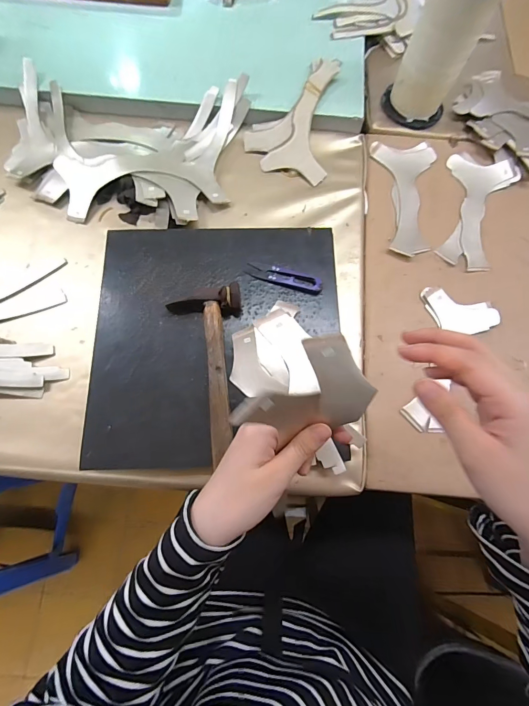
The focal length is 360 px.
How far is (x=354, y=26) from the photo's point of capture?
1.827 ft

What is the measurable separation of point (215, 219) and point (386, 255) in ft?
0.80

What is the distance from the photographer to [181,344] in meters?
0.43

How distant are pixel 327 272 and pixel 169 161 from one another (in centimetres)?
27.5

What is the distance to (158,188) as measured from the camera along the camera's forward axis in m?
0.48

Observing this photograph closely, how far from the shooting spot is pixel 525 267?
1.630 feet

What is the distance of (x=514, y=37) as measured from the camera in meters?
0.62

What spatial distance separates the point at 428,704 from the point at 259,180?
4.109ft

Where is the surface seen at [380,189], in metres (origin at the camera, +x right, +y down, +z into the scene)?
(0.169, -0.238, 0.520)

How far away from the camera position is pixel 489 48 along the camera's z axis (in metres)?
0.60

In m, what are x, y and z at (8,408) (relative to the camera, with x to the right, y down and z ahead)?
(-0.301, 0.065, 0.420)

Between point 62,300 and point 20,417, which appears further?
point 62,300

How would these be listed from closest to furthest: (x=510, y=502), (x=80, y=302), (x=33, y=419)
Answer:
(x=510, y=502), (x=33, y=419), (x=80, y=302)

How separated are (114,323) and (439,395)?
0.36 metres

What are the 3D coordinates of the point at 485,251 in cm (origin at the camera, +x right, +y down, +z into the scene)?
(30.9, -14.3, 49.9)

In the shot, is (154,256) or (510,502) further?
(154,256)

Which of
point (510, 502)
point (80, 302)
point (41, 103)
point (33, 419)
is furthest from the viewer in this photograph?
point (41, 103)

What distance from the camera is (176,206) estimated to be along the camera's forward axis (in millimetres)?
474

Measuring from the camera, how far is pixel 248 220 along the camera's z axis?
50.1cm

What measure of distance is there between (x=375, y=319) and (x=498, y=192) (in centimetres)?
28.1

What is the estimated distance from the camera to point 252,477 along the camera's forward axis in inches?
10.11

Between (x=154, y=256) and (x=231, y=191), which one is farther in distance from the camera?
(x=231, y=191)

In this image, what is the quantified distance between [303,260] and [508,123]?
393 millimetres
